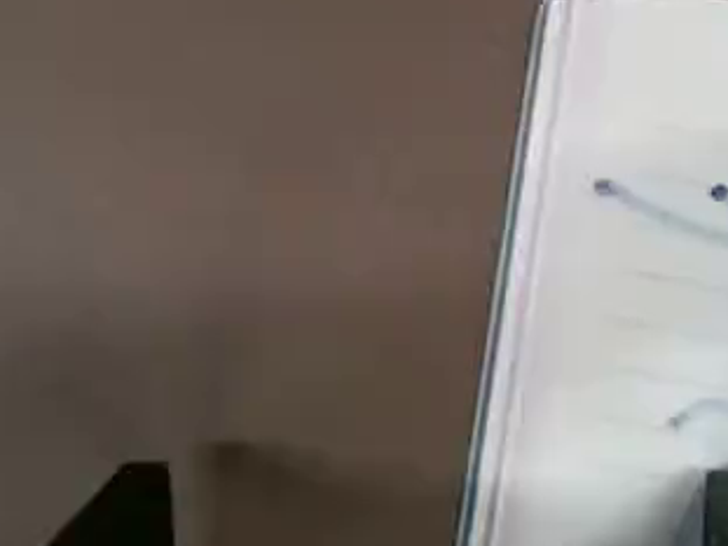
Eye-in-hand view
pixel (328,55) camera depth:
15.5 centimeters
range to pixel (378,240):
15.6 centimeters
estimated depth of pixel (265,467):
16.4 centimeters
